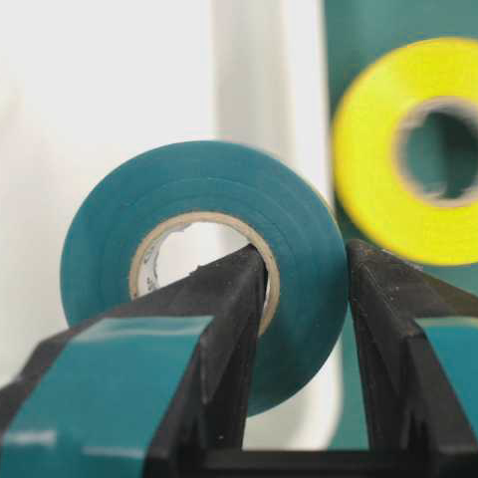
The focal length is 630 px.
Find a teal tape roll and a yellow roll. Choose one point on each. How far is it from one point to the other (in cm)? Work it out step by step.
Teal tape roll: at (221, 179), depth ≈ 13.1 cm
Yellow roll: at (471, 79), depth ≈ 20.3 cm
Difference across the image ≈ 8.3 cm
Depth difference = 20.3 − 13.1 = 7.2 cm
Distance = √(difference across the image² + depth difference²) = √(8.3² + 7.2²) = 11.0 cm
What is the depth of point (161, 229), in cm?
13.2
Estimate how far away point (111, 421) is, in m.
0.067
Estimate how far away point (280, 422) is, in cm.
19.5
